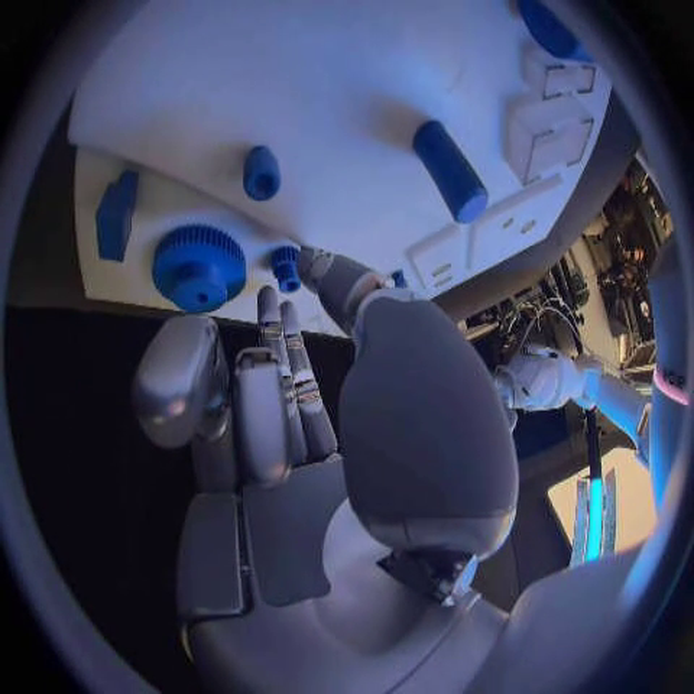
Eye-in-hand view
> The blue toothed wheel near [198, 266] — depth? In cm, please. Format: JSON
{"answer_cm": 8.6}
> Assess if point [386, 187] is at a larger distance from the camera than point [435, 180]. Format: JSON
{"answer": true}
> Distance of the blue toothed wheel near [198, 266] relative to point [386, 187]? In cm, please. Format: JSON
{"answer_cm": 10.8}
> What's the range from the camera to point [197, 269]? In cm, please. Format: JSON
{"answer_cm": 8.5}
